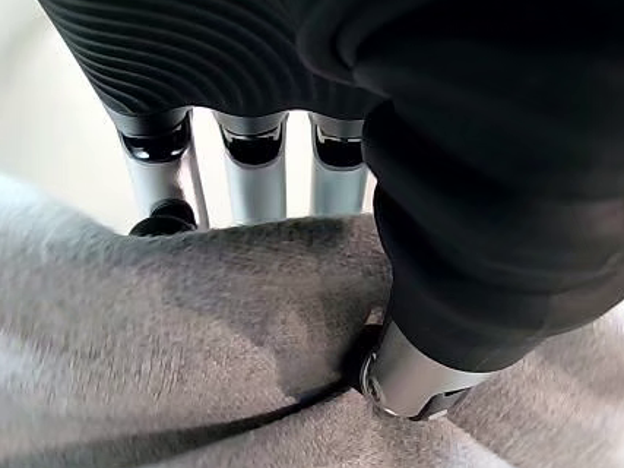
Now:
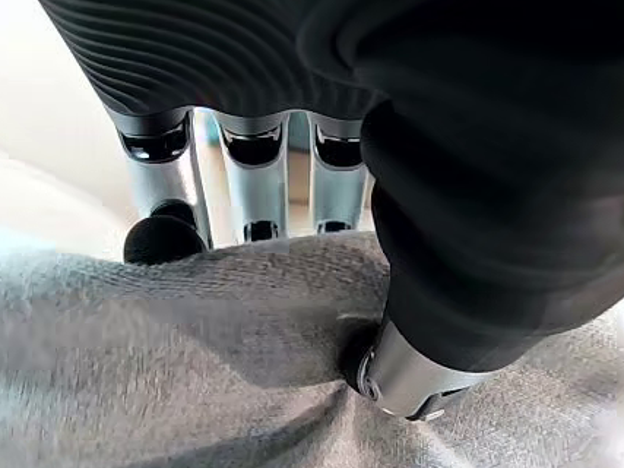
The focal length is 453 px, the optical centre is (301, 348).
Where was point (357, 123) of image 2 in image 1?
on the gripper
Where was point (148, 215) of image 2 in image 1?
on the gripper
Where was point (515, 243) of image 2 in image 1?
on the gripper
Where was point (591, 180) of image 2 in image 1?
on the gripper
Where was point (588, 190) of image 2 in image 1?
on the gripper
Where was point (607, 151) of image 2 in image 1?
on the gripper
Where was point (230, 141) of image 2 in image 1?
on the gripper
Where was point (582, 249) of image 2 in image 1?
on the gripper
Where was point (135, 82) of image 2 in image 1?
on the gripper
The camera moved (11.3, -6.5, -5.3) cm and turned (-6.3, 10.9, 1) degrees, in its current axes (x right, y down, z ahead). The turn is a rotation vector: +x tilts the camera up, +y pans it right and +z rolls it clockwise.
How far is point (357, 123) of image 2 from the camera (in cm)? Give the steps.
Match in image 1: it moves with the camera, so can't triangulate
Depth by eye ≈ 10.8 cm
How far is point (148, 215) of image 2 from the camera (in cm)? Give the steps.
Match in image 1: it moves with the camera, so can't triangulate
Depth by eye ≈ 12.0 cm
